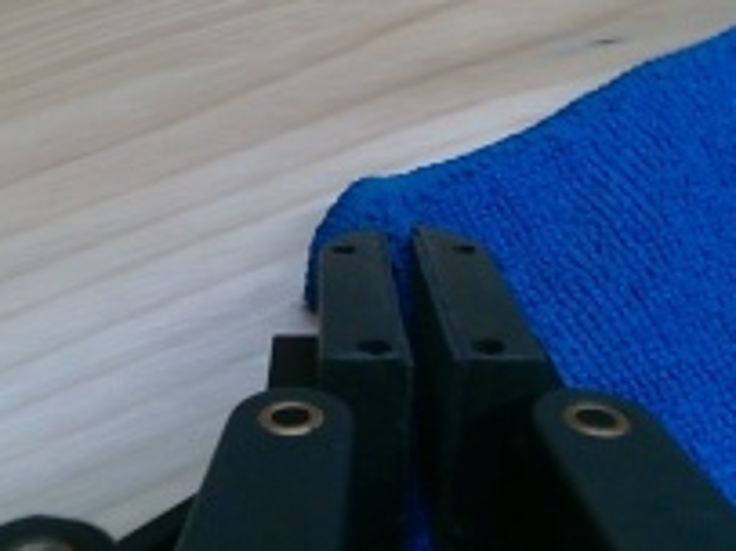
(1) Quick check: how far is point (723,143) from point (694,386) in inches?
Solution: 1.8in
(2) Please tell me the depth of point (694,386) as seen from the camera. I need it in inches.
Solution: 4.1in
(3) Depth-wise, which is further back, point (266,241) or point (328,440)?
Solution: point (266,241)
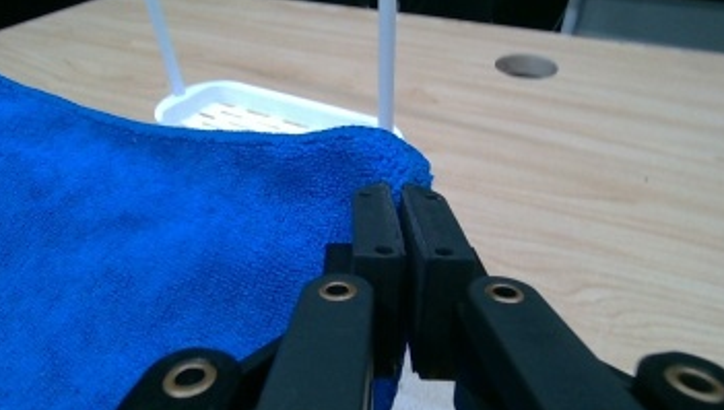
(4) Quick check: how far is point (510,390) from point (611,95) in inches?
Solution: 13.1in
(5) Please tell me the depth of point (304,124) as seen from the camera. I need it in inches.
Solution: 11.3in
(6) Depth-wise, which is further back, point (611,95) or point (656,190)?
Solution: point (611,95)
